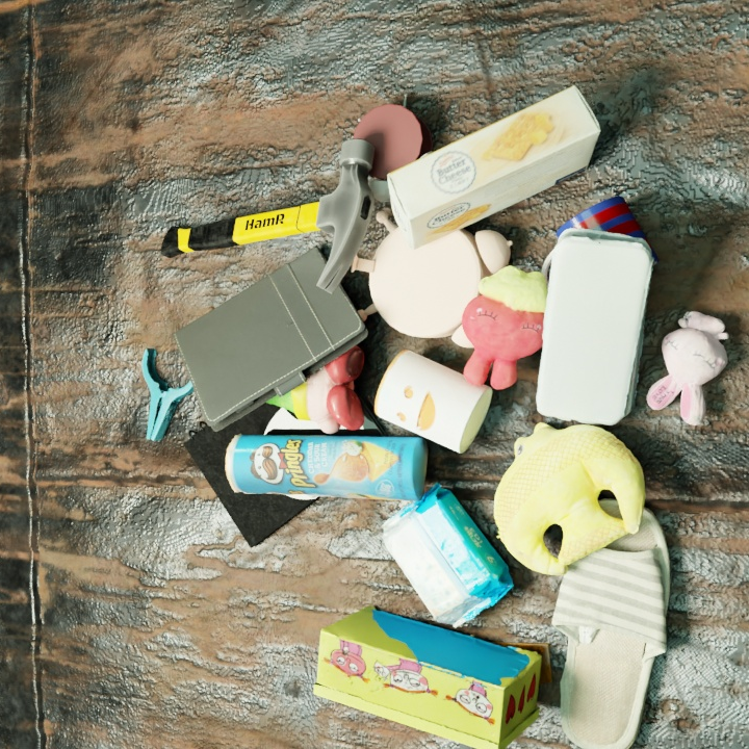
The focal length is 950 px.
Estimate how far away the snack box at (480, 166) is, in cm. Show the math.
Opposite edges: (393, 216), (597, 120)
True size ≈ 23.1 cm
Size in pixels = √((597 − 393)² + (216 − 120)²) = 225 px
Distance from the camera = focal length × true size ÷ size in pixels = 950 × 23.1 ÷ 225 = 97.5 cm
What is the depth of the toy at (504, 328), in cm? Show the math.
Opposite edges: (509, 265), (498, 390)
True size ≈ 13.1 cm
Size in pixels = √((509 − 498)² + (390 − 265)²) = 125 px
Distance from the camera = focal length × true size ÷ size in pixels = 950 × 13.1 ÷ 125 = 99.6 cm
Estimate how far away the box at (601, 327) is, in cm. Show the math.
Opposite edges: (604, 231), (576, 422)
True size ≈ 19.4 cm
Size in pixels = √((604 − 576)² + (422 − 231)²) = 193 px
Distance from the camera = focal length × true size ÷ size in pixels = 950 × 19.4 ÷ 193 = 95.5 cm
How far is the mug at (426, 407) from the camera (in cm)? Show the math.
Opposite edges: (382, 377), (483, 422)
True size ≈ 12.2 cm
Size in pixels = √((483 − 382)² + (422 − 377)²) = 111 px
Distance from the camera = focal length × true size ÷ size in pixels = 950 × 12.2 ÷ 111 = 104.4 cm
